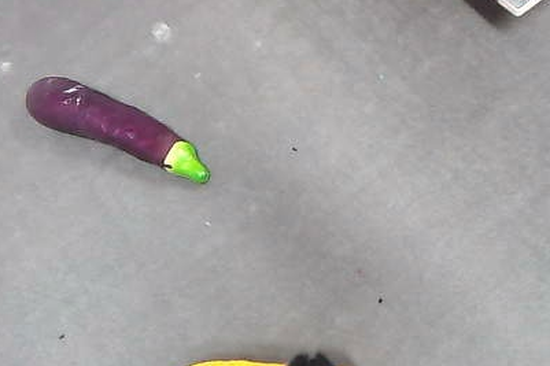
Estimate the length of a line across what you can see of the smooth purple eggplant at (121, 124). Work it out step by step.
Real size ≈ 3.2 cm
Endpoints: (114, 145), (129, 106)
Apparent size = sqrt((129 - 114)^2 + (145 - 106)^2) = 42 px
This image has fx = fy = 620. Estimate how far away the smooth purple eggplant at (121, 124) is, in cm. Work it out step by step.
Distance from the camera = focal length * real size / apparent size = 620 * 3.2 / 42 = 47.2 cm
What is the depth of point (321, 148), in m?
0.462
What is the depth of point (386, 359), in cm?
39.9
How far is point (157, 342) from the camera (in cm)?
44.0
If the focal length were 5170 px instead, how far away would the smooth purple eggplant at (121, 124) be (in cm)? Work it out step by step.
Distance from the camera = focal length * real size / apparent size = 5170 * 3.2 / 42 = 393.9 cm
